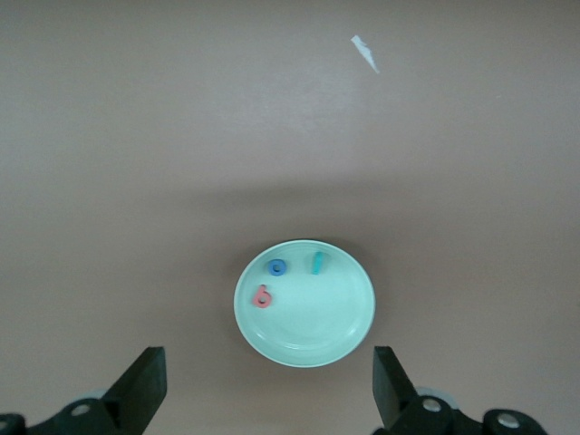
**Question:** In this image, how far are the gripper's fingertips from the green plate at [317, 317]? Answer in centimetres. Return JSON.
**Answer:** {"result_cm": 37.1}

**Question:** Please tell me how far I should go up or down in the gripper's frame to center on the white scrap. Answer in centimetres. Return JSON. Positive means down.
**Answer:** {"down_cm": -24.9}

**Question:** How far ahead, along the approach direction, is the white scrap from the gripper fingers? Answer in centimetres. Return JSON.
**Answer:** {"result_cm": 30.0}

